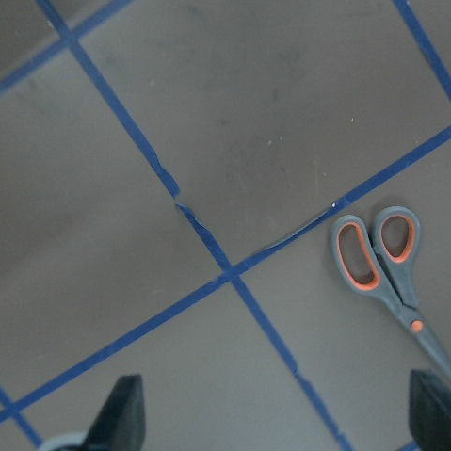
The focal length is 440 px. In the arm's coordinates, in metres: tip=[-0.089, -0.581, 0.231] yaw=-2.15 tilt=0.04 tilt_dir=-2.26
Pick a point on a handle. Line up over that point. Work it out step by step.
Handle: at (399, 266)
Going straight down, the gripper lands at: (246, 264)
Offset right in the picture ≈ 0.133 m
Offset up in the picture ≈ -0.005 m
Picture right, in the arm's axes = (cos(yaw), sin(yaw)) = (cos(-2.15), sin(-2.15)) = (-0.547, -0.837)
Picture up, in the arm's axes = (-sin(yaw), cos(yaw)) = (0.837, -0.547)
Move = offset right × picture right + offset up × picture up = 0.133 × (-0.547, -0.837) + (-0.005) × (0.837, -0.547) = (-0.077, -0.109) m
Goal = tip + move = (-0.089, -0.581) + (-0.077, -0.109) = (-0.166, -0.690) m
Length of the move = √((-0.077)² + (-0.109)²) = 0.133 m
Lined up before moving (within 0.02 m)? 0.133 ≥ 0.02, so no
